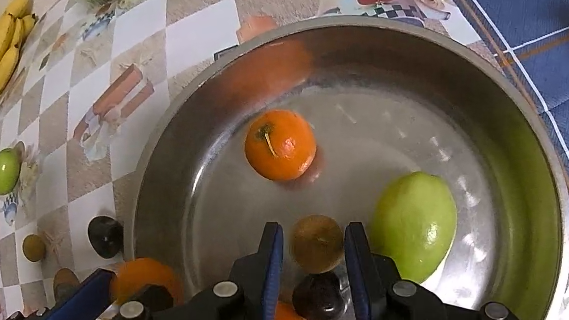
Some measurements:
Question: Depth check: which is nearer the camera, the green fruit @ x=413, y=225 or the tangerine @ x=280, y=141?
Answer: the green fruit

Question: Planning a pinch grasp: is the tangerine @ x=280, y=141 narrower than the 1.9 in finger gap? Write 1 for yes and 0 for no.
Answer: 1

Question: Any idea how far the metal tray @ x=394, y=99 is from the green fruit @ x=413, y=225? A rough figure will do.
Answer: 3 in

